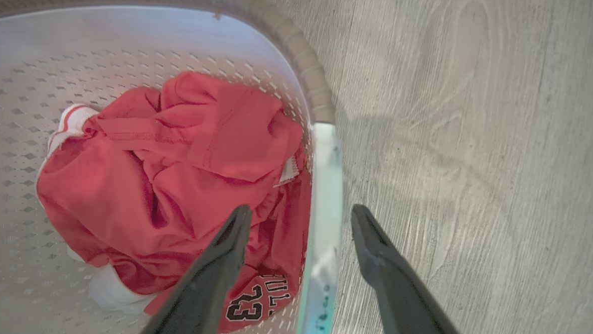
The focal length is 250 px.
How far is the point at (184, 246) from me, looking through this camera?
Options: 36.9 cm | 21.0 cm
=> 21.0 cm
How far is the point at (341, 78) from where the picture was taken?
Options: 25.2 cm | 50.7 cm
=> 25.2 cm
Camera distance of the point at (503, 105)?
Options: 14.9 cm | 22.8 cm
=> 22.8 cm
Estimate depth: the point at (289, 244).
Options: 11.3 cm | 21.5 cm
=> 21.5 cm
Please report the distance between the lens and the point at (273, 282).
Options: 45.7 cm | 22.0 cm
=> 22.0 cm
How far into the scene is the point at (177, 268), counting from the camera?
Options: 22.2 cm | 34.1 cm
=> 22.2 cm
